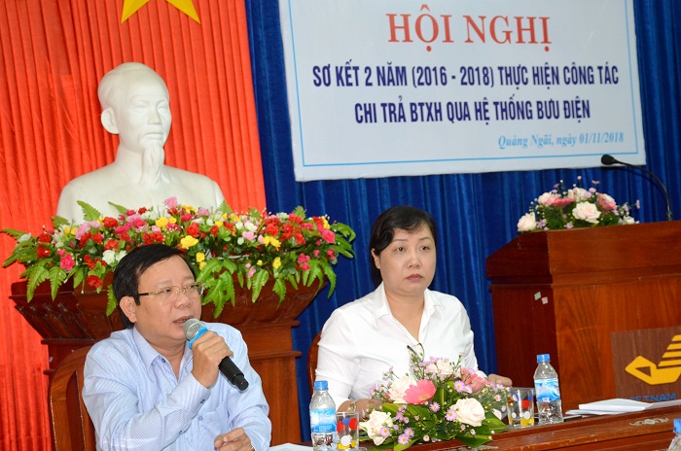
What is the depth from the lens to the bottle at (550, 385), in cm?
283.0
